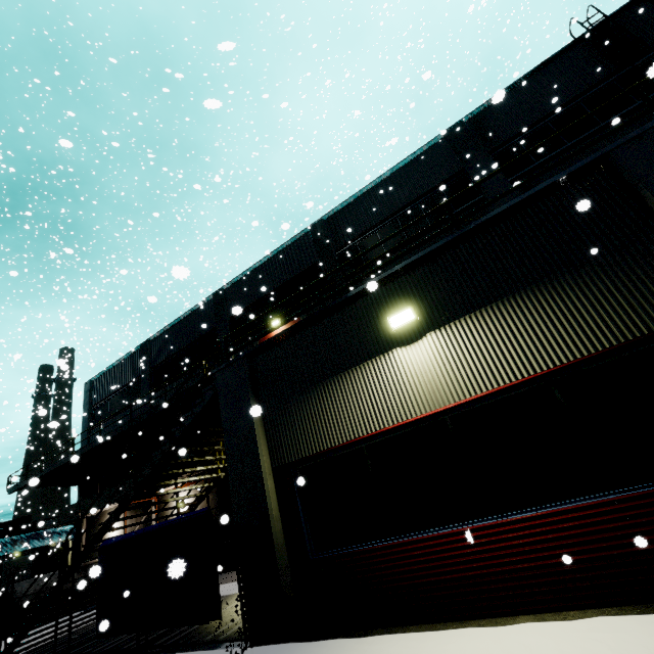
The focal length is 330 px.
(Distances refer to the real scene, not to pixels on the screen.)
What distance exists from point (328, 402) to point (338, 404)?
0.22 meters

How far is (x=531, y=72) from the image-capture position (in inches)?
546

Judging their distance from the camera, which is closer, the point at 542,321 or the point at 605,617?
the point at 605,617

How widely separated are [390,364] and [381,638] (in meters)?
3.65

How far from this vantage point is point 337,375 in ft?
20.2

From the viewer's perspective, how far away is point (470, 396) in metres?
4.89

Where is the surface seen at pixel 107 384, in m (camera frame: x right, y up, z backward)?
(-17.48, -4.60, -26.08)

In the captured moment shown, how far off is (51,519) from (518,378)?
3344 inches

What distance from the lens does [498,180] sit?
13438mm

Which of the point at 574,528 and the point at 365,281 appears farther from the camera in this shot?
the point at 365,281

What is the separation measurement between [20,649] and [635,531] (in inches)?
675

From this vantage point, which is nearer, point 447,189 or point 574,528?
point 574,528

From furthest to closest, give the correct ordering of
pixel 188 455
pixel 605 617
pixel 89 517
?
pixel 89 517, pixel 188 455, pixel 605 617

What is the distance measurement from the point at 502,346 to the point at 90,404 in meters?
31.3

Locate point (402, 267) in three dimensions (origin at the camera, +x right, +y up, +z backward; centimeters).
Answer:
(132, 105, -573)

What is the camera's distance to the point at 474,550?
4.40 meters

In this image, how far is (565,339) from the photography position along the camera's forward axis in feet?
14.6

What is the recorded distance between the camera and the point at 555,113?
43.0 ft

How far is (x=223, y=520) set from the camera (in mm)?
5996

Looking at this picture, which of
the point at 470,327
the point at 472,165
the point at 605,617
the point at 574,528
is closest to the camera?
the point at 605,617

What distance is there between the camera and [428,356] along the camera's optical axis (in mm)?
5367

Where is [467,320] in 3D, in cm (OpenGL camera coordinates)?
(223, 11, -519)

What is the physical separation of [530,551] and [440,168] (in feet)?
50.3
